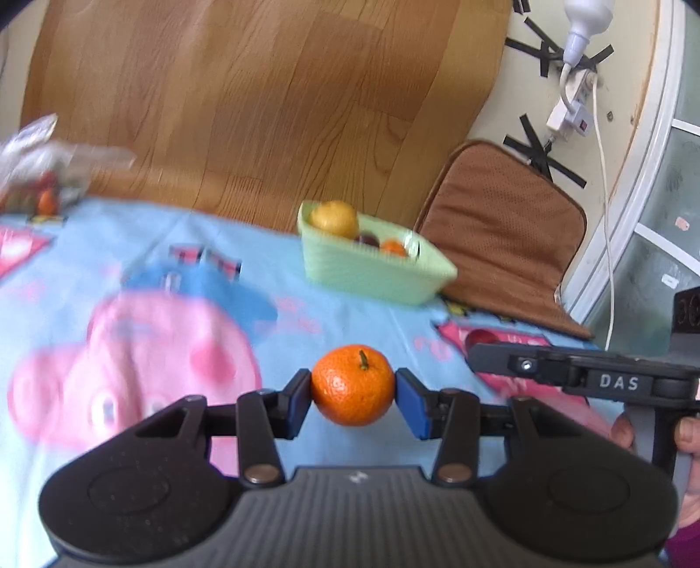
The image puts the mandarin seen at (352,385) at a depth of 14 centimeters.
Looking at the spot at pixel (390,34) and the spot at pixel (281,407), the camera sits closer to the spot at pixel (281,407).
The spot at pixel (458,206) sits 49 centimeters from the camera.
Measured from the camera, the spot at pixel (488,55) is 35 centimeters away.
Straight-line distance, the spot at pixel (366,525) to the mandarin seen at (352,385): 9 centimeters.
